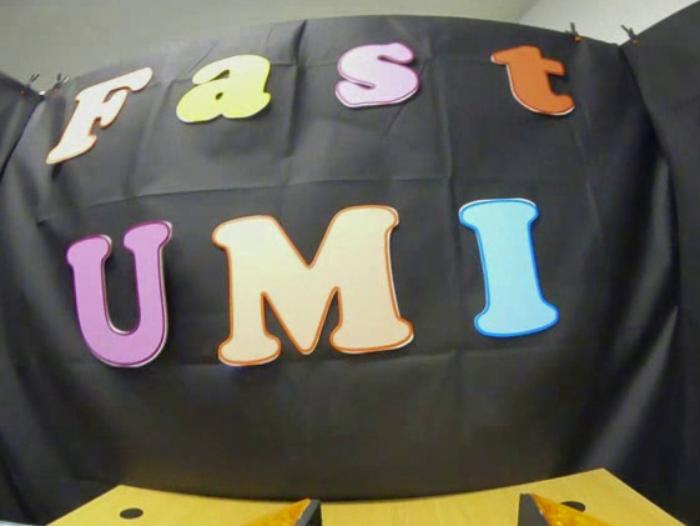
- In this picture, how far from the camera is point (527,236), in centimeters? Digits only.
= 75.2
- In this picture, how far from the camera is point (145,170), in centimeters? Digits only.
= 80.3
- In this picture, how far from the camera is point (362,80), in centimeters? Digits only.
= 89.8
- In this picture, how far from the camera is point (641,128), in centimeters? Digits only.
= 84.9
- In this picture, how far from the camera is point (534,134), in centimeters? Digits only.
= 84.7
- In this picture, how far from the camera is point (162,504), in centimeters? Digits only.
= 63.3
